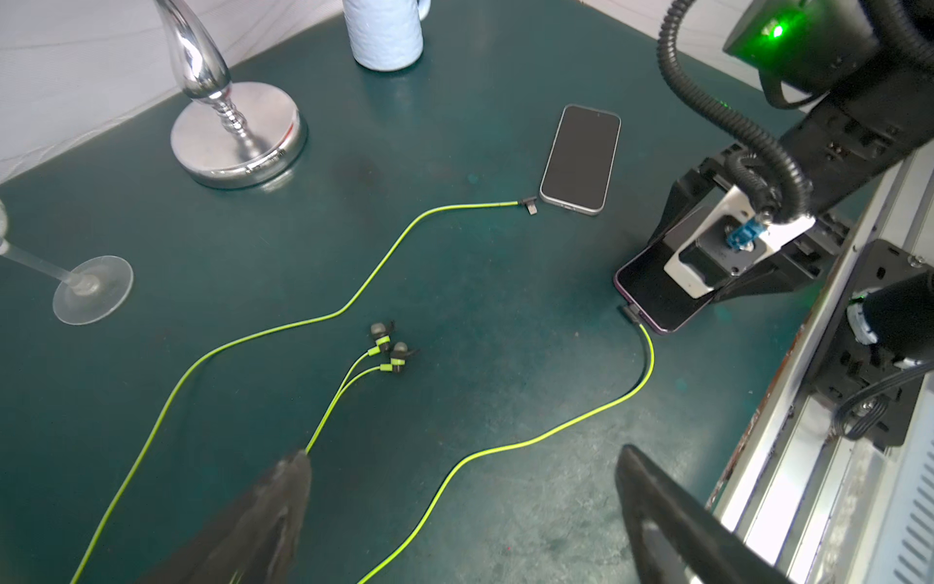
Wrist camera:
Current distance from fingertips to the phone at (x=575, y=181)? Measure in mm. Roughly 344 millimeters
